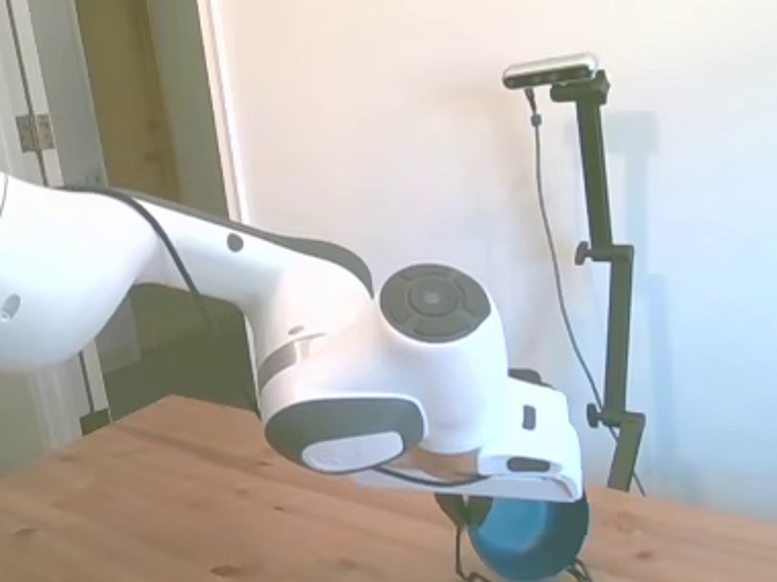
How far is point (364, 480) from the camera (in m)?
0.704
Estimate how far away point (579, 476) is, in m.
0.618
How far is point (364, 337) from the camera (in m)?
0.517
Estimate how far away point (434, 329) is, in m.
0.497
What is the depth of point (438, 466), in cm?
60.1
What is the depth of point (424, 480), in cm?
68.1
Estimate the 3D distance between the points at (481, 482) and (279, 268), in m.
0.250
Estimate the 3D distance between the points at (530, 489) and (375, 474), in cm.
12.8
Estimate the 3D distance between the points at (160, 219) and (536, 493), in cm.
37.9
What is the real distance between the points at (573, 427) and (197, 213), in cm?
33.8
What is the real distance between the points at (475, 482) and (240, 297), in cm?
25.1
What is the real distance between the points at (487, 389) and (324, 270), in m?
0.148
